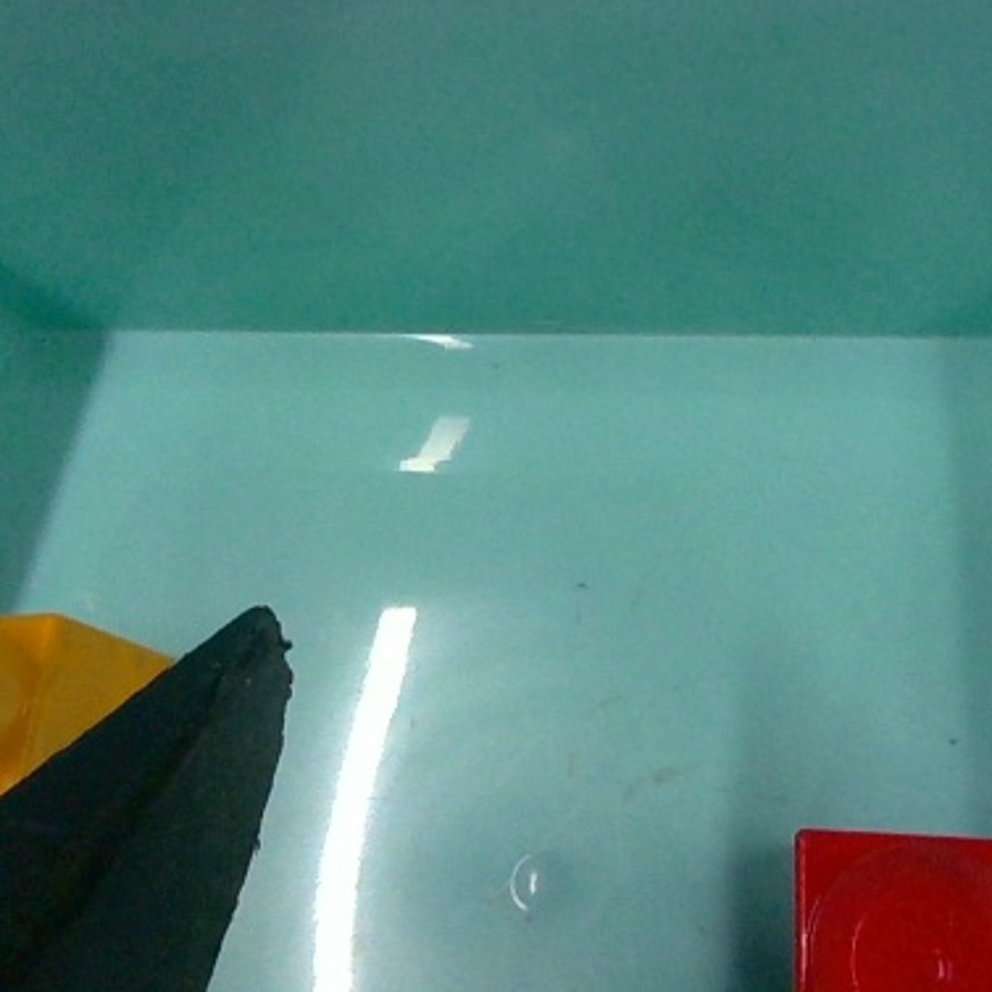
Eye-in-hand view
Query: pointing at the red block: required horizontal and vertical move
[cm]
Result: right 2.5 centimetres and down 4.2 centimetres
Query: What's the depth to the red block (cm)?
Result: around 12.2 centimetres
